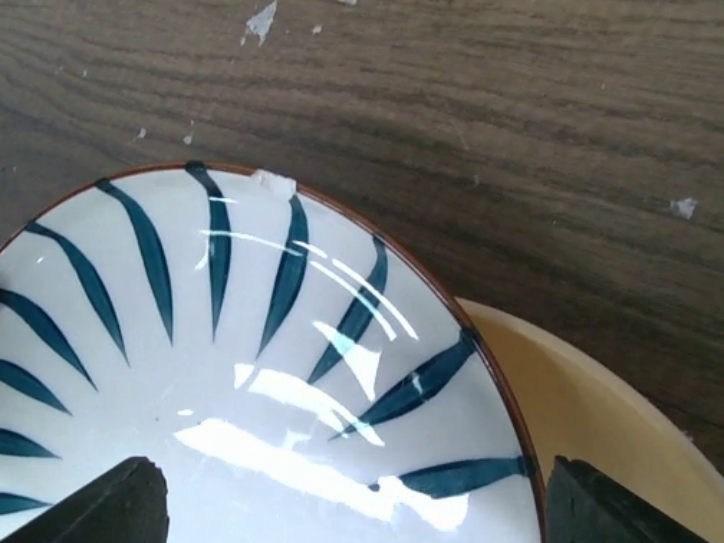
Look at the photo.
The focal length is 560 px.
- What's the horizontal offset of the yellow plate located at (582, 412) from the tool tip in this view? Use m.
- 0.051 m right or so.
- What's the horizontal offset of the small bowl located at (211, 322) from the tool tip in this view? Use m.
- 0.041 m left or so.
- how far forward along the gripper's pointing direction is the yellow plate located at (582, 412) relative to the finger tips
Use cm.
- About 3.1 cm along the axis.
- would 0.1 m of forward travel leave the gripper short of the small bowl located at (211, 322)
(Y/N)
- N
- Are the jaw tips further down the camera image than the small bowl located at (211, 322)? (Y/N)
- Y.
